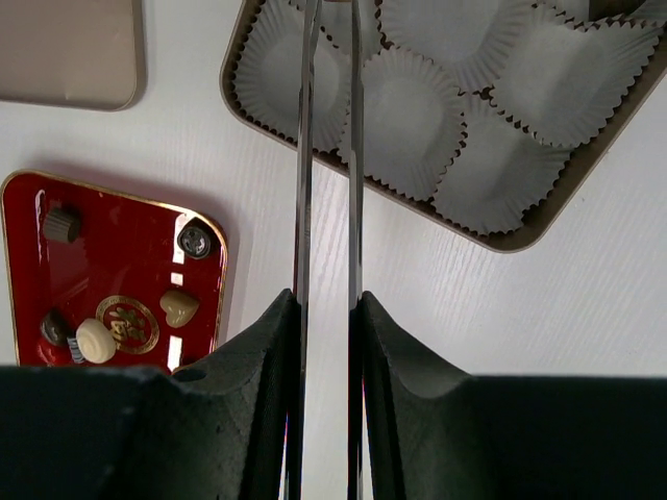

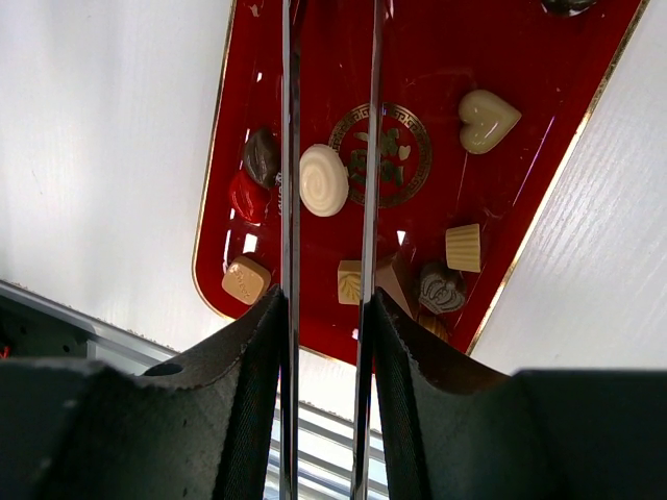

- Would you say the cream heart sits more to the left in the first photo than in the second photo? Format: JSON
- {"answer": "yes"}
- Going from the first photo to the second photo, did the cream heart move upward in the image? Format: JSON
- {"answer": "yes"}
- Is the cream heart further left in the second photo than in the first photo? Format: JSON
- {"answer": "no"}
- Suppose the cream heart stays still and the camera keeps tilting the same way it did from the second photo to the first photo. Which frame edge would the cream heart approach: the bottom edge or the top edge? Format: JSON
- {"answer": "the bottom edge"}
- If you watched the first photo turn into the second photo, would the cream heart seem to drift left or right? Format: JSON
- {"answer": "right"}
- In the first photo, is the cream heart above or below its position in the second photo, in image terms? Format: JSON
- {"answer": "below"}
